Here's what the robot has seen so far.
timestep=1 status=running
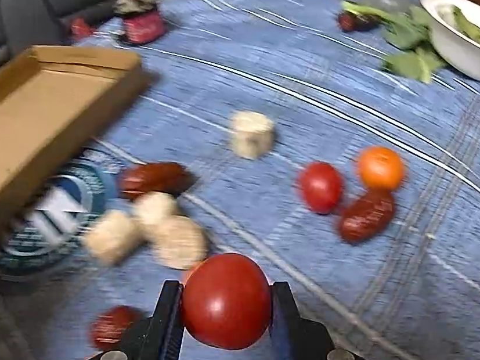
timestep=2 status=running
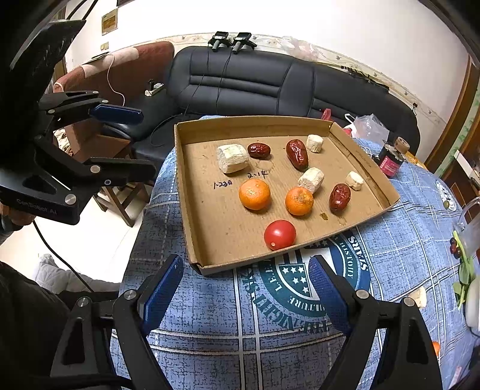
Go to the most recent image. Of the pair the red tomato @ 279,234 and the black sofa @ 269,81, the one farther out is the black sofa.
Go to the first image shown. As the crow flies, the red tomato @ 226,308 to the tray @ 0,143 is 14 inches.
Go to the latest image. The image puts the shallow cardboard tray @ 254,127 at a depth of 11 inches.
